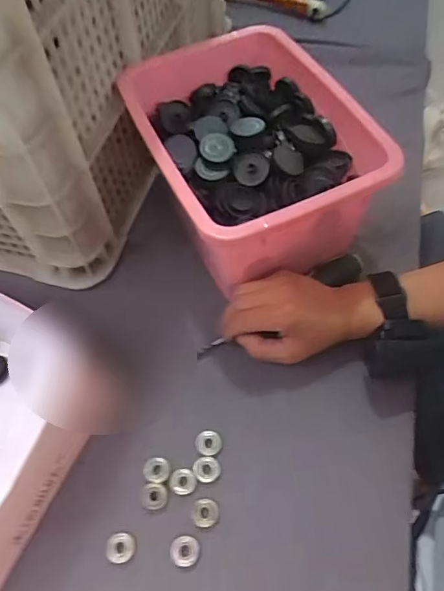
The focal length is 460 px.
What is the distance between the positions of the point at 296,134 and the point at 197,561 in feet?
1.254

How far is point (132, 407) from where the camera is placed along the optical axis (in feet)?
1.396

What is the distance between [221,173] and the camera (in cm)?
42.4

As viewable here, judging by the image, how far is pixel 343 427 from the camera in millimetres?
414

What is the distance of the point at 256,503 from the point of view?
0.380 m

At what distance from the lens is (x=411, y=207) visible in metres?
0.524

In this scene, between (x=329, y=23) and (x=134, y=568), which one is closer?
(x=134, y=568)

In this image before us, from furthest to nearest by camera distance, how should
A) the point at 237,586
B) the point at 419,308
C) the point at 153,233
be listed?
the point at 153,233, the point at 419,308, the point at 237,586

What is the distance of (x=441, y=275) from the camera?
1.348ft

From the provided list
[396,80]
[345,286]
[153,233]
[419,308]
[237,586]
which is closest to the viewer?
[237,586]

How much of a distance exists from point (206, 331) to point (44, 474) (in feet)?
0.624

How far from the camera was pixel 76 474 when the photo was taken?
391mm

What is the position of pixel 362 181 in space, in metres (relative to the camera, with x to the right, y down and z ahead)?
(0.111, -0.090, 0.359)

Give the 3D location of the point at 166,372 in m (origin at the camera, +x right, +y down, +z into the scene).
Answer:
(-0.054, 0.075, 0.445)

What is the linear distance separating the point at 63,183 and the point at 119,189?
0.396 feet

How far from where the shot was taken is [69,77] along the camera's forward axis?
0.393 m

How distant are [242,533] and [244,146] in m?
0.336

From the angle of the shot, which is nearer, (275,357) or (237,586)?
(237,586)

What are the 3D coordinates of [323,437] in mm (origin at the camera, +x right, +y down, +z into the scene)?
(92, 129, 413)

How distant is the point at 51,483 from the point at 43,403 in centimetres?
8.0

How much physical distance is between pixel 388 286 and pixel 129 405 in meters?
0.264

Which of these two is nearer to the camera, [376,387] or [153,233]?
[376,387]

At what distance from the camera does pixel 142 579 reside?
0.354 m
